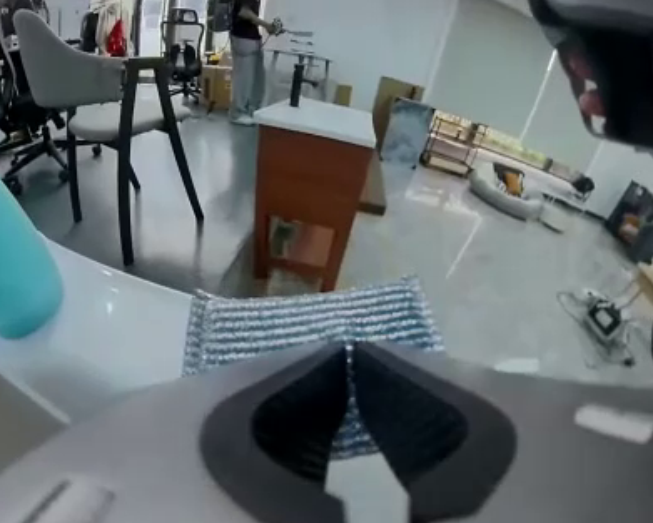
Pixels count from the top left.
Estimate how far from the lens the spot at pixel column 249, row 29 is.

1.57 m

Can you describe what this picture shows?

A gripper holds a striped blue and silvery cloth-like pad near a white surface, with a chair, a reddish-brown wooden stand and a person standing in the room beyond.

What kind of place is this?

It is an indoor room with a shiny grey floor, like an office or workshop.

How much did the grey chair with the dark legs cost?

I can't tell from the photo.

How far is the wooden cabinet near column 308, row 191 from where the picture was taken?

0.88 m

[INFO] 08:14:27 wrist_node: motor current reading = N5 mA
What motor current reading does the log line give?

The log line gives a motor current reading of N5 mA.

